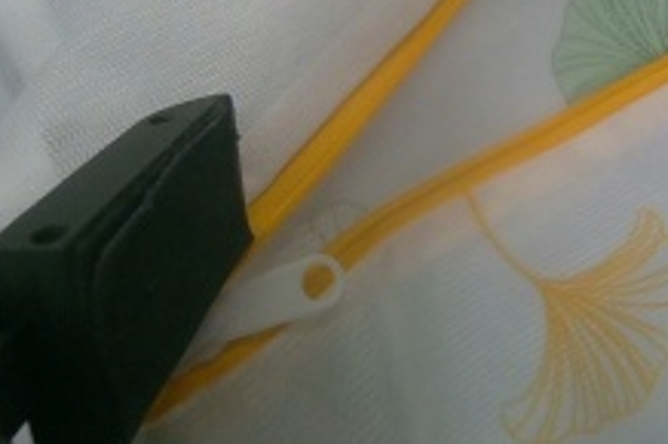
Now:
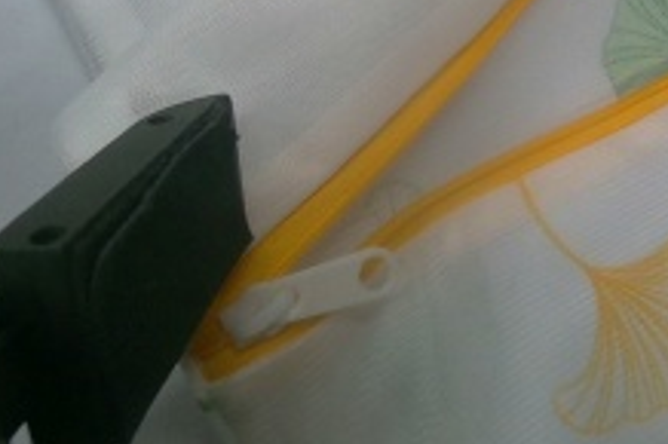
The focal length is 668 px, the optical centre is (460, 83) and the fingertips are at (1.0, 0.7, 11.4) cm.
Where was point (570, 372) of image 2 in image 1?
[517, 387]
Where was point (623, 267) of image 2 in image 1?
[573, 278]
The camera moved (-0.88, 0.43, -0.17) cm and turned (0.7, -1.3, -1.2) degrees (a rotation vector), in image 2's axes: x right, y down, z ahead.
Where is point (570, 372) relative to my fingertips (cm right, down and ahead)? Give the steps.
Same point in image 1: (517, 387)
Lens distortion: small
Corrected for the turn = (517, 387) rotated by (-0.7, 1.3, 1.2) degrees = (526, 399)
Parallax in x = 526 - 570 = -44 px
Pixels from centre = 526 - 460 = 66 px
Depth = (focal length · move right - pixels from centre · move ahead) / parallax = (668 · (-0.88) - 66 · (-0.17)) / (-44) = (-587.84 - (-11.22)) / (-44) = -576.62 / (-44) = 13.1 cm
Right of the camera = (x - centre x) · depth / focal length = (570 - 460) · 13.1 / 668 = 2.2 cm
Down from the camera = (y - centre y) · depth / focal length = (372 - 83) · 13.1 / 668 = 5.7 cm
Offset = (right, down, depth) - fingertips = (2.2, 5.7, 13.1) - (1.0, 0.7, 11.4) = (1.2, 5.0, 1.7) cm
Between the fingers? no
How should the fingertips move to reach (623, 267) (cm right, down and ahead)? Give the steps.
Same point in image 1: (573, 278)
Lens distortion: small
Corrected for the turn = (573, 278) rotated by (-0.7, 1.3, 1.2) degrees = (585, 290)
Parallax in x = 585 - 623 = -38 px
Pixels from centre = 585 - 460 = 125 px
Depth = (focal length · move right - pixels from centre · move ahead) / parallax = (668 · (-0.88) - 125 · (-0.17)) / (-38) = (-587.84 - (-21.25)) / (-38) = -566.59 / (-38) = 14.9 cm
Right of the camera = (x - centre x) · depth / focal length = (623 - 460) · 14.9 / 668 = 3.6 cm
Down from the camera = (y - centre y) · depth / focal length = (267 - 83) · 14.9 / 668 = 4.1 cm
Offset = (right, down, depth) - fingertips = (3.6, 4.1, 14.9) - (1.0, 0.7, 11.4) = (2.6, 3.4, 3.5) cm
Between the fingers? no
